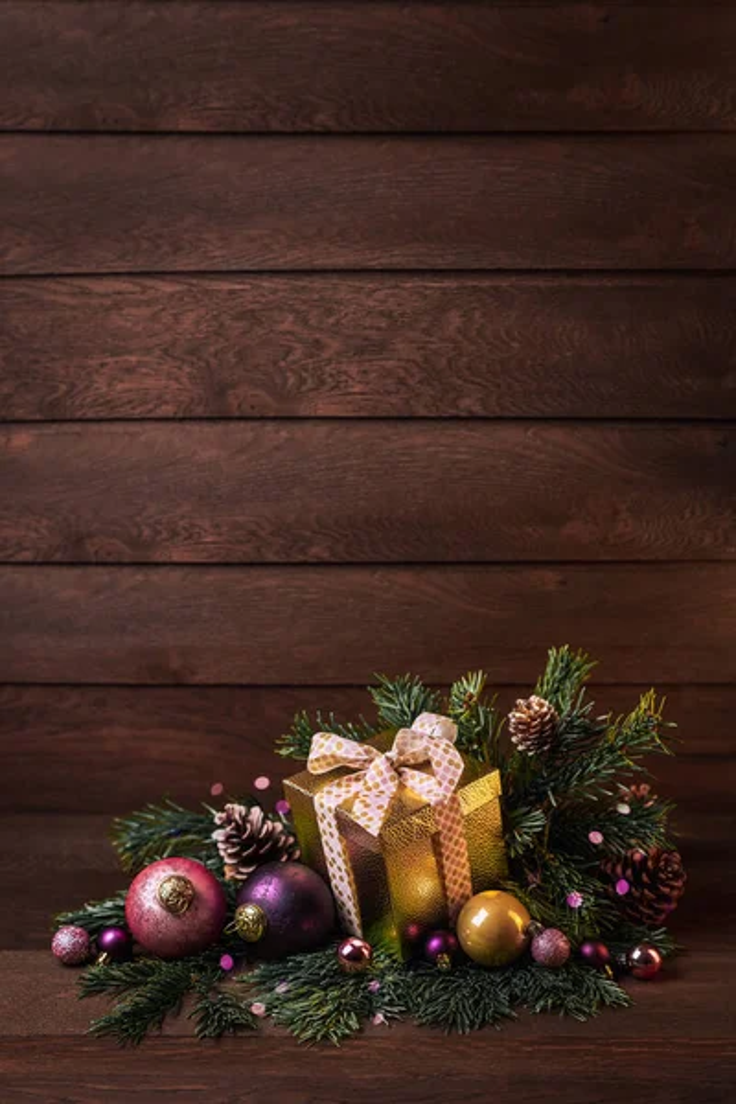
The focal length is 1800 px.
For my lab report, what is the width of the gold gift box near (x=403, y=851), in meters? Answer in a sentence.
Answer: I'd put it at 0.14 m.
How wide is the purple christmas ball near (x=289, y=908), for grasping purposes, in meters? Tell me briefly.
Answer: Roughly 0.07 m.
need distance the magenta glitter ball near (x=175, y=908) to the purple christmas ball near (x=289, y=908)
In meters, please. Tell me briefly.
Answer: Estimated: 0.08 m.
